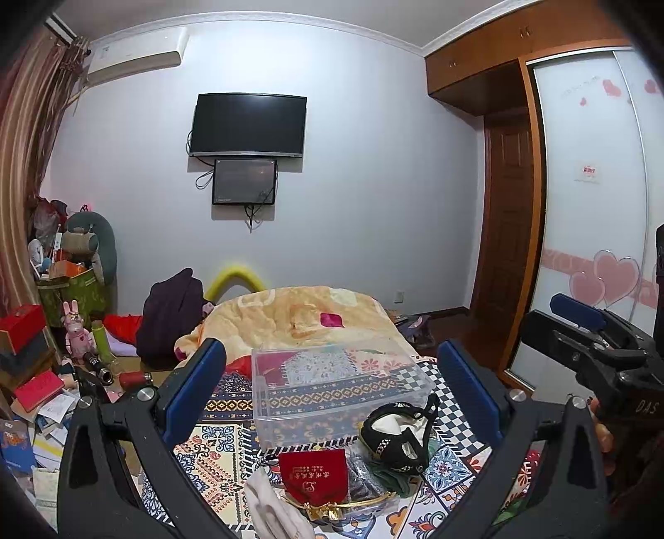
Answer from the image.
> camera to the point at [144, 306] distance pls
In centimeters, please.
81.9
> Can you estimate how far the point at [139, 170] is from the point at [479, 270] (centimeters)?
296.9
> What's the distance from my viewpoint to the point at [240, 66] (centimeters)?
127.4
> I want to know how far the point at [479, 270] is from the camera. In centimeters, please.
220.9
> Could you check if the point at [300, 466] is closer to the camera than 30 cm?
yes
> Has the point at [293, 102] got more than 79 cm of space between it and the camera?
yes
